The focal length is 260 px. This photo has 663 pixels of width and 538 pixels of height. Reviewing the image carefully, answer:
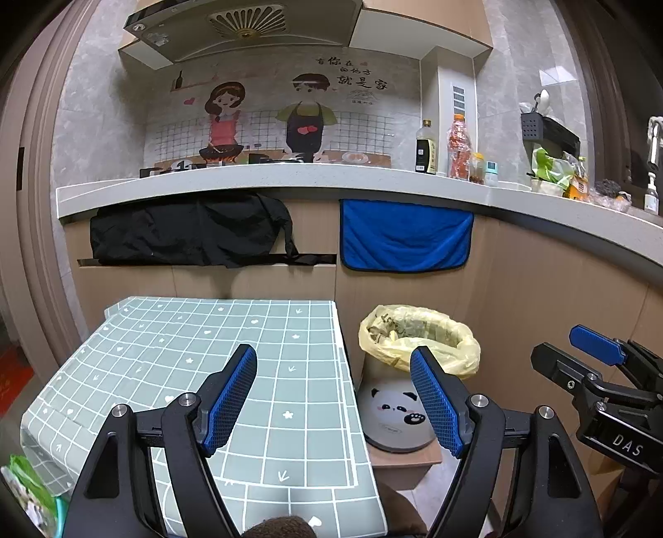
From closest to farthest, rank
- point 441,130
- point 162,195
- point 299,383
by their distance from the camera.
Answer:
point 299,383
point 162,195
point 441,130

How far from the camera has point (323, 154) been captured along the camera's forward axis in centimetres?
104.4

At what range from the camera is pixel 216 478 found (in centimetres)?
20.5

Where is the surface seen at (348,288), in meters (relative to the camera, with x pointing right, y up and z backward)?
(0.041, -0.022, -0.650)

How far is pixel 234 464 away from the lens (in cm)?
23.0

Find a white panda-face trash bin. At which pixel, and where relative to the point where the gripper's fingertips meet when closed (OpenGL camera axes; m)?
[394,414], offset (0.129, -0.244, -0.334)

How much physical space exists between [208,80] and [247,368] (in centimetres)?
136.2

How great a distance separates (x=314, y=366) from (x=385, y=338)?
14.1 cm

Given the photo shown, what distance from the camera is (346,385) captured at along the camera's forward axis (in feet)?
1.24

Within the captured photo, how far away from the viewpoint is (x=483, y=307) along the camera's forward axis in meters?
0.64

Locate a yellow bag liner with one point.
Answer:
(419, 335)

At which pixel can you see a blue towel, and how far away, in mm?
(406, 236), 605 mm

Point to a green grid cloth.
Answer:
(206, 369)

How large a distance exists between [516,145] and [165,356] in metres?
1.20

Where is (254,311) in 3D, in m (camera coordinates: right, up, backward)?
(-0.185, -0.076, -0.583)

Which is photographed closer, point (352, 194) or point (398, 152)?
point (352, 194)

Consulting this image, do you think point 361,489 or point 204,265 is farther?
point 204,265

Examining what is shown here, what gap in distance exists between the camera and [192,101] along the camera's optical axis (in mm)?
869

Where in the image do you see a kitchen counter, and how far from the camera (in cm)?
(290,178), 52.2 cm

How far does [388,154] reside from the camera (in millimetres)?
1061

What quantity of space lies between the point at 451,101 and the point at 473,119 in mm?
126

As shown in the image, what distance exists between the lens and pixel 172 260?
571mm
